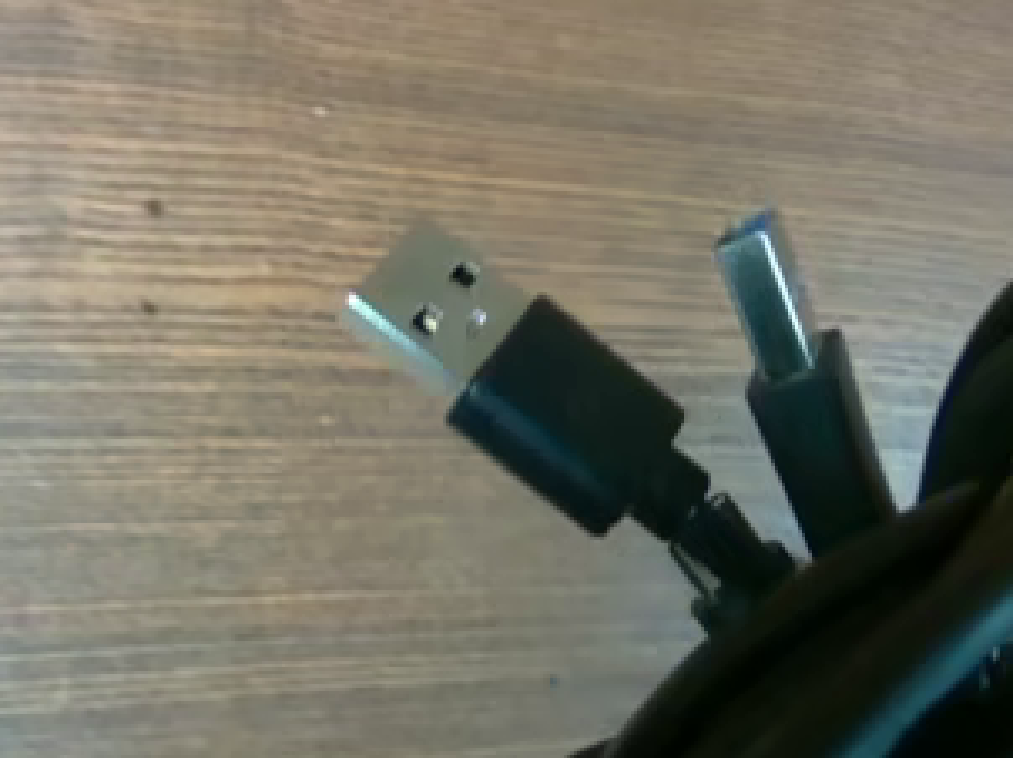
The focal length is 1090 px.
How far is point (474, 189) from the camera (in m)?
0.224
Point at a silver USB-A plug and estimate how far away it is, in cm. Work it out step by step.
Position in the image: (434, 310)
Edge pixels: (380, 265), (488, 351)
Size in pixels = sqrt((488 - 380)^2 + (351 - 265)^2) = 138 px
Physical size: about 1.3 cm
Depth = focal length * physical size / size in pixels = 1090 * 1.3 / 138 = 10.3 cm
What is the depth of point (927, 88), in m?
0.258
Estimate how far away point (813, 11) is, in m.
0.247
